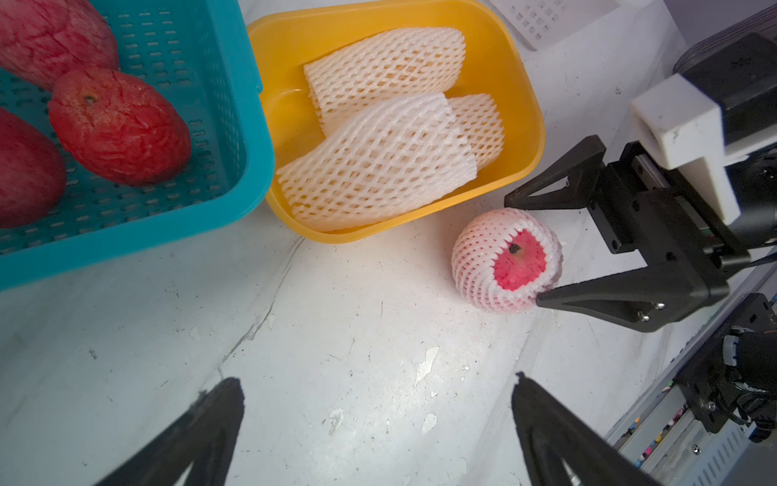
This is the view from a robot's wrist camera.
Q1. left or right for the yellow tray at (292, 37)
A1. That's left.

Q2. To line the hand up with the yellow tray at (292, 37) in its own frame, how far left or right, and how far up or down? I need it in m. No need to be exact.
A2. The alignment correction needed for the yellow tray at (292, 37) in the gripper's own frame is 0.07 metres to the left and 0.12 metres up.

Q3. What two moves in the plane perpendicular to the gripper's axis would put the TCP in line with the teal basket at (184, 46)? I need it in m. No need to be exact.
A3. Shift 0.17 metres to the left and 0.12 metres up.

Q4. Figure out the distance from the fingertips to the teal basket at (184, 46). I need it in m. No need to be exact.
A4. Looks like 0.31 metres.

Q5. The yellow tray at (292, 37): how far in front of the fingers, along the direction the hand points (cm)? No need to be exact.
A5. The yellow tray at (292, 37) is 19 centimetres ahead.

